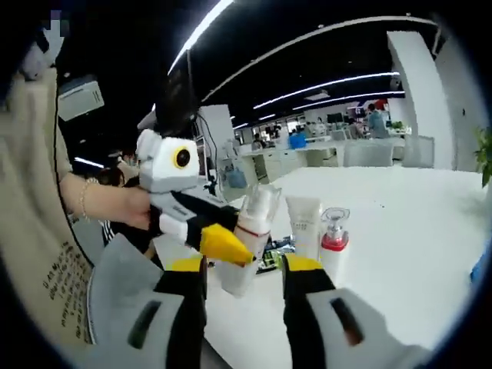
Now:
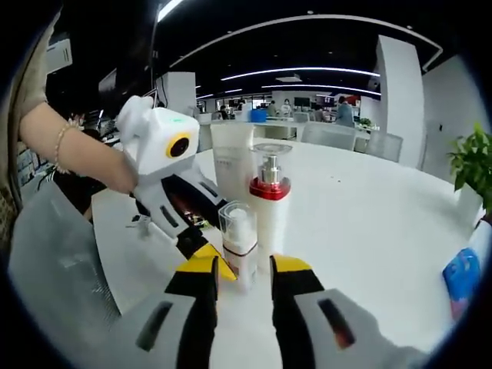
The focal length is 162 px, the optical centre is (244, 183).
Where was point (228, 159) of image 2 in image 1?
[303, 222]
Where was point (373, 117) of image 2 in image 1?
[404, 117]
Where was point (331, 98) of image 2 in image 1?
[361, 108]
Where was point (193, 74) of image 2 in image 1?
[226, 106]
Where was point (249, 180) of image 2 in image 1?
[320, 237]
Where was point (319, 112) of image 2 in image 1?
[353, 126]
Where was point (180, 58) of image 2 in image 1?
[210, 92]
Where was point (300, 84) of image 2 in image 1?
[329, 99]
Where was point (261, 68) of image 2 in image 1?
[289, 90]
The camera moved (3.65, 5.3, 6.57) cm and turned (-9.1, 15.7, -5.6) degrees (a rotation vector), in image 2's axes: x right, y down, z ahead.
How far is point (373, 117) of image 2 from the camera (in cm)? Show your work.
In image 1: (404, 117)
Lens distortion: too large to triangulate
Estimated depth: about 370.7 cm
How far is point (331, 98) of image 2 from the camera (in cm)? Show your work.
In image 1: (361, 108)
Lens distortion: too large to triangulate
Estimated depth: about 378.9 cm
